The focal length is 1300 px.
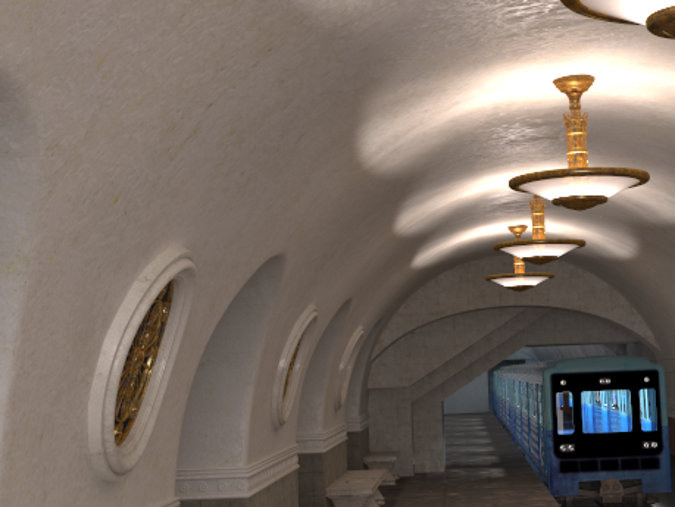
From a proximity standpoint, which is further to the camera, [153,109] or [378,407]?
[378,407]

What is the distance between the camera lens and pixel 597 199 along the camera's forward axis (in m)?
9.02

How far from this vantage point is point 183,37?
4.89 metres

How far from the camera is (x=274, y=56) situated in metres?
5.92

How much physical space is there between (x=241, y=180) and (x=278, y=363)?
17.0 ft

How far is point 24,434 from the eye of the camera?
540 cm

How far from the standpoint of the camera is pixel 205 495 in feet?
36.3

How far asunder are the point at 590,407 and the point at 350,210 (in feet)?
42.4

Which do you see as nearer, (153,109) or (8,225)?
(8,225)

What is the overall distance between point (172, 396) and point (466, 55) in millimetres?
2736

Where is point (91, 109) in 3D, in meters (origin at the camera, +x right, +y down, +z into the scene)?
(-0.86, -0.51, 4.64)

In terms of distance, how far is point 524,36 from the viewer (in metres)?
7.85

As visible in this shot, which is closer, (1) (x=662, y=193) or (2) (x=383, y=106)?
(2) (x=383, y=106)

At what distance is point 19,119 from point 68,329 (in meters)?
1.59

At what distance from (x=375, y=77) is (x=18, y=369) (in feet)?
10.1

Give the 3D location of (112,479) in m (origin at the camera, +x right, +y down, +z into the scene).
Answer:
(-1.10, 1.12, 6.63)

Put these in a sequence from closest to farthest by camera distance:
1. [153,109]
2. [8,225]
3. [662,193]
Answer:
[8,225] → [153,109] → [662,193]

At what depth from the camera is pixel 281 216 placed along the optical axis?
346 inches

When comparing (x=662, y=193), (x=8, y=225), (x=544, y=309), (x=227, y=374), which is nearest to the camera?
(x=8, y=225)

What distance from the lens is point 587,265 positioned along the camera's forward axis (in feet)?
73.7

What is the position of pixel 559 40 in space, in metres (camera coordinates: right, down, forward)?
(1.40, -1.35, 8.11)

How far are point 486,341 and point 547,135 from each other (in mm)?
13830

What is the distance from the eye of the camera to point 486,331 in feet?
79.8
